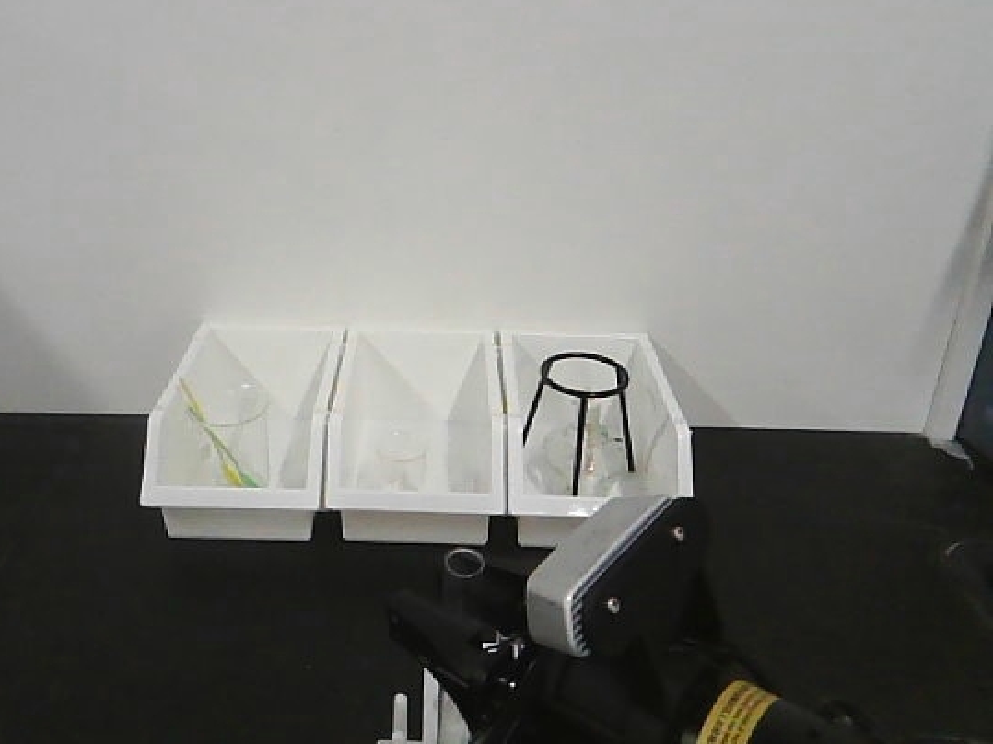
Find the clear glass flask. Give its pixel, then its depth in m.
(599, 474), 0.882 m
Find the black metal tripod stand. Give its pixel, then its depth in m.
(607, 389), 0.951 m
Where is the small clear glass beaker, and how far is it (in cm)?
(402, 453), 92.7 cm
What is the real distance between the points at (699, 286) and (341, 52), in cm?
42.7
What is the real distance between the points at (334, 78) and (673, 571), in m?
0.649
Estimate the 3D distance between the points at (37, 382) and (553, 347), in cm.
57.0
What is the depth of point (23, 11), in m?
0.846
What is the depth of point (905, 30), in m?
0.816
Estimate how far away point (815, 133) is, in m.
0.863
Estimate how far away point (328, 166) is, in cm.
89.4
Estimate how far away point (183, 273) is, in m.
0.942
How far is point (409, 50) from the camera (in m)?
0.842
